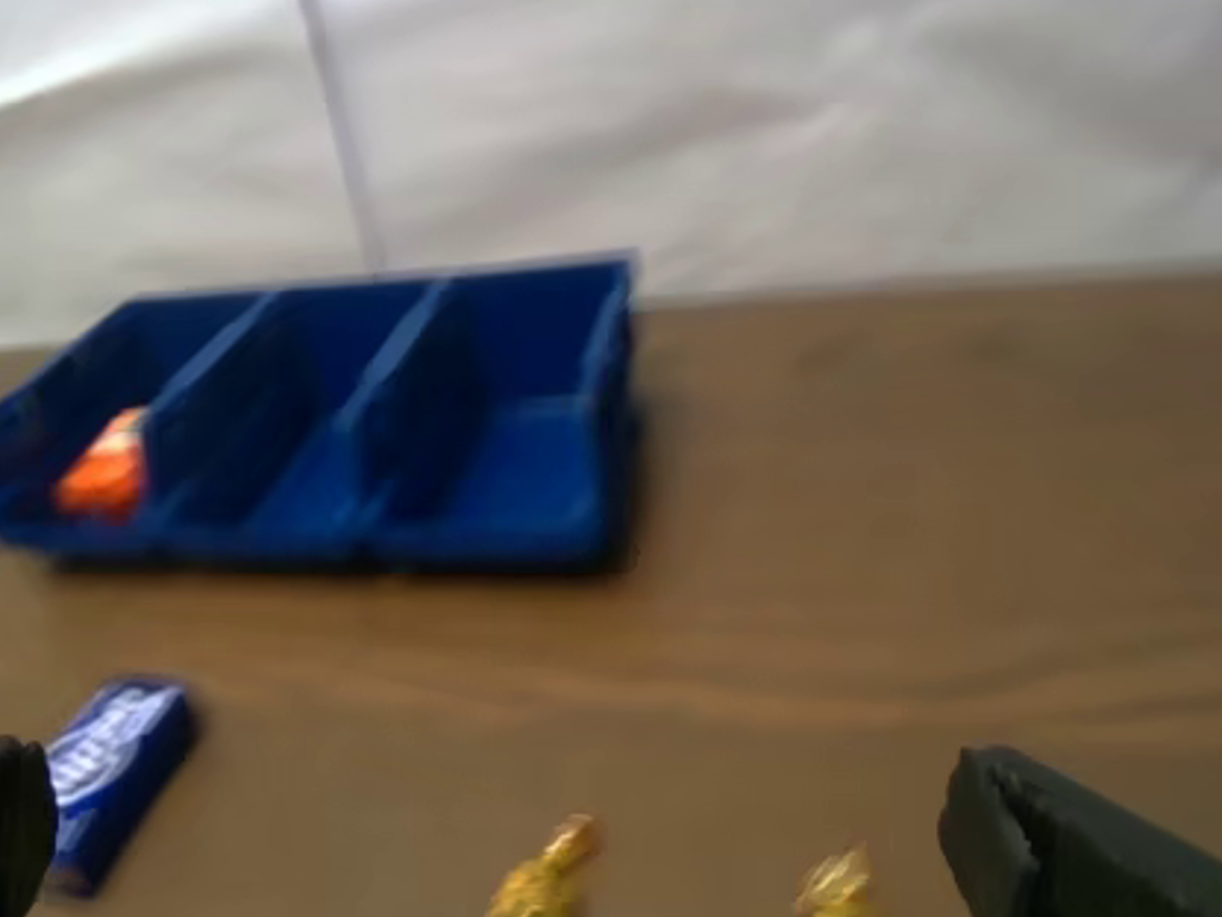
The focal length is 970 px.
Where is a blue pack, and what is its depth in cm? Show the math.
Position in the image: (118, 750)
Edges: (54, 744), (146, 806)
Size in pixels = sqrt((146 - 54)**2 + (806 - 744)**2) = 111 px
True size ~ 3.8 cm
Distance from the camera = focal length * true size / size in pixels = 970 * 3.8 / 111 = 33.2 cm
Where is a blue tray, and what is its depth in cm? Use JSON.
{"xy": [386, 424], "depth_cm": 39.3}
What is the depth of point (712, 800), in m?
0.294
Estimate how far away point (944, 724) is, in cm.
30.2
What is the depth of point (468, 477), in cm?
45.9
